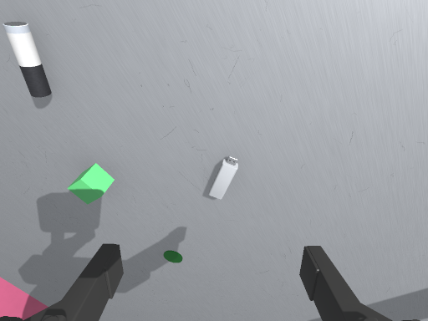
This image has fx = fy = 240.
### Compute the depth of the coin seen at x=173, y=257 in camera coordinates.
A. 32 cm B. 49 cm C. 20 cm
A. 32 cm

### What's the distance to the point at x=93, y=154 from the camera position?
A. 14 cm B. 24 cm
B. 24 cm

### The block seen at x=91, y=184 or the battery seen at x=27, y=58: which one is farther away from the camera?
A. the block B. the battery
A. the block

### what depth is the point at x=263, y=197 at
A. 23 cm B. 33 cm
A. 23 cm

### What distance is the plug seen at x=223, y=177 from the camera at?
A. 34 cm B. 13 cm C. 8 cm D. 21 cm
D. 21 cm

